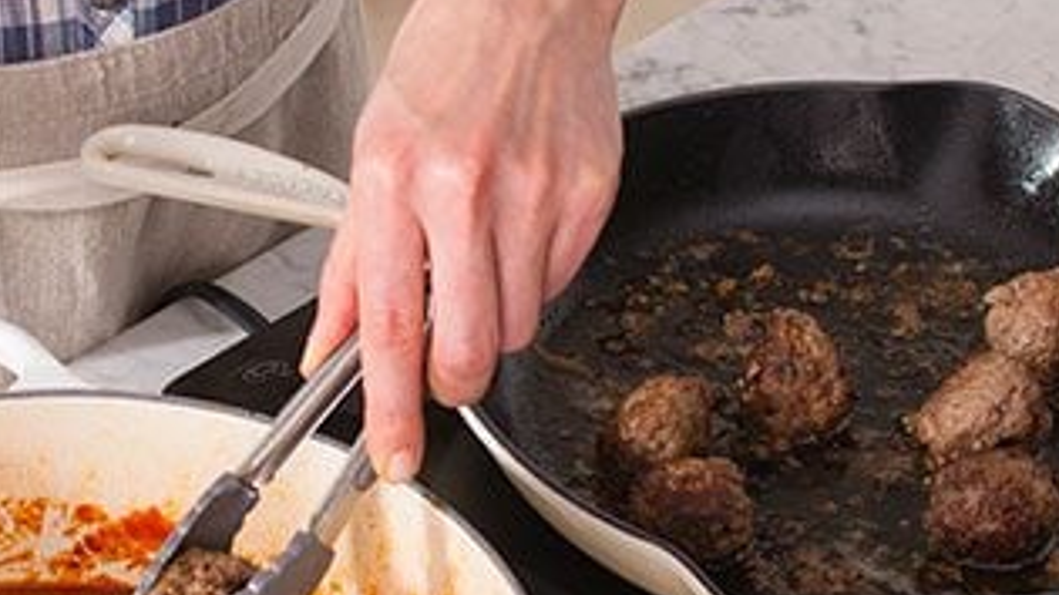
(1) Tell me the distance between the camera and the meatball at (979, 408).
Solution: 1.60 m.
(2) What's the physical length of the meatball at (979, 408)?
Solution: 0.05 m.
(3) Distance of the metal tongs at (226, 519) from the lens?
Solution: 1.49 m.
